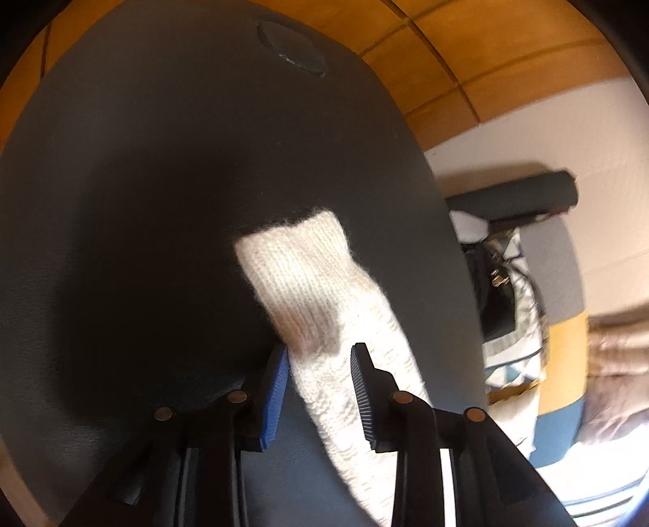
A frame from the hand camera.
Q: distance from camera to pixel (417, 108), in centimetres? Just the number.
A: 73.6
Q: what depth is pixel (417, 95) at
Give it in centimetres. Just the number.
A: 65.8
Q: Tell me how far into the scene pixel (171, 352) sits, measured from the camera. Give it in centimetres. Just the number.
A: 8.9
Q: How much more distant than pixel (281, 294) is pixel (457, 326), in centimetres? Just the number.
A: 14.8
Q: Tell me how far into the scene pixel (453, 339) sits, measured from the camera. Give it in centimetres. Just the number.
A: 25.8
